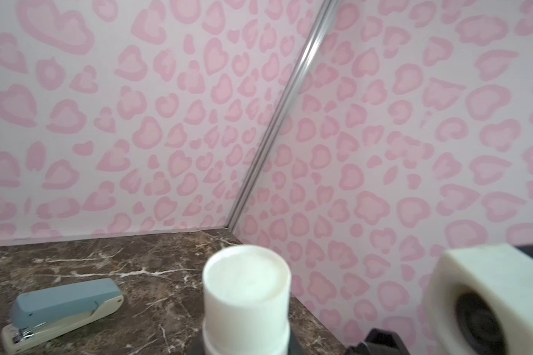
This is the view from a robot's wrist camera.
(1) A person stands in front of the camera, facing it. Which of their hands, left or right, is nearer to the stapler?
Options: left | right
Solution: right
(2) Which way should the stapler slide to reach the nearer side edge of the photo, left or right?
Options: right | left
Solution: left
